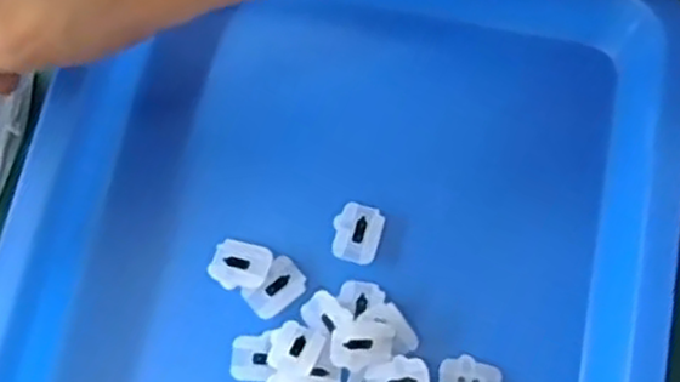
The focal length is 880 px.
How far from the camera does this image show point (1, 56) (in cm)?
26.7

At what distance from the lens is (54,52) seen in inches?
10.44

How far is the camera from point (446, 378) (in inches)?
11.82

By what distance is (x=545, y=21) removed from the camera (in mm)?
346

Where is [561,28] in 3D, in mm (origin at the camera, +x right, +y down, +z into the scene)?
(86, -63, 345)

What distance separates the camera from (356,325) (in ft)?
0.975

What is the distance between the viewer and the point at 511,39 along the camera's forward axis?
0.347 metres

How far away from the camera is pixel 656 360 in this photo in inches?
12.11

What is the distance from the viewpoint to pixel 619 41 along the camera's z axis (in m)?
0.335

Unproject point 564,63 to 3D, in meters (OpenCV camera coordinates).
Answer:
(0.087, -0.049, 0.343)

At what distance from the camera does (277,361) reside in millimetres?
295

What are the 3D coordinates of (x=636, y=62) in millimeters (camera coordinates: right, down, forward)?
(110, -47, 328)
